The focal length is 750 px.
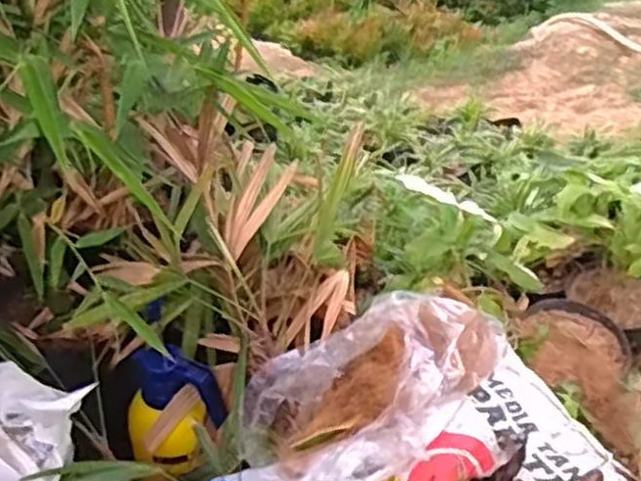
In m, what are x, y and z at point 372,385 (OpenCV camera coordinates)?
(0.071, 0.196, 1.015)

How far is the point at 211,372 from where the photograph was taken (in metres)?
1.08

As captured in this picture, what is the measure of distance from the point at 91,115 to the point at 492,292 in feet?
2.30

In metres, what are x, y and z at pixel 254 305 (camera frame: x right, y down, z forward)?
(-0.090, 0.088, 1.019)

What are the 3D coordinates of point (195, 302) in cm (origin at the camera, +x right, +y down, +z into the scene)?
(-18.6, 9.2, 111.7)

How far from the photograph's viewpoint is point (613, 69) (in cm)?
271.6

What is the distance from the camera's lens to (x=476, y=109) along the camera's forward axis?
213.1 cm

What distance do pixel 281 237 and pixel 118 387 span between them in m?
0.36

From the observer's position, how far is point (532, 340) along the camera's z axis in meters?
1.22

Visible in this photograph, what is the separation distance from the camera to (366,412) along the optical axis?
3.317 ft

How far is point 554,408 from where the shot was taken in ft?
3.63

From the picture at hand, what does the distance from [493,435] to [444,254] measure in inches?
12.24

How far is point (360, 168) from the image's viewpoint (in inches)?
75.29

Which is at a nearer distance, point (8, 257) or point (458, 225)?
point (458, 225)

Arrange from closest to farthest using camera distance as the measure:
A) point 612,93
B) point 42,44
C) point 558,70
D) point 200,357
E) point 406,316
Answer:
point 42,44
point 406,316
point 200,357
point 612,93
point 558,70

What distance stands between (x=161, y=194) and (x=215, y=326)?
232 millimetres

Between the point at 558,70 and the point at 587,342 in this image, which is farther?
the point at 558,70

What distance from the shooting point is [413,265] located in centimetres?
122.2

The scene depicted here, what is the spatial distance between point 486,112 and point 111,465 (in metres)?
1.57

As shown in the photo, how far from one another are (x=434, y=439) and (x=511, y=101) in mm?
1847

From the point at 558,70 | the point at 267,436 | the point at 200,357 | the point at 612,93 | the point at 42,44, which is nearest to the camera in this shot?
the point at 42,44

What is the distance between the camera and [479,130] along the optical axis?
202.8 cm
